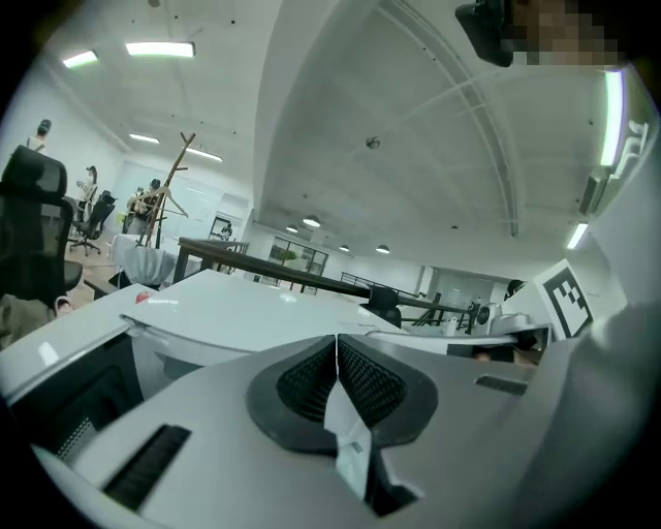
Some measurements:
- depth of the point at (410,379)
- approximately 0.052 m
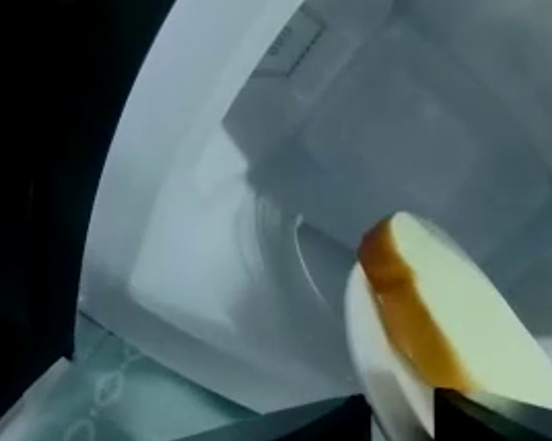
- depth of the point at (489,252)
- approximately 0.325 m
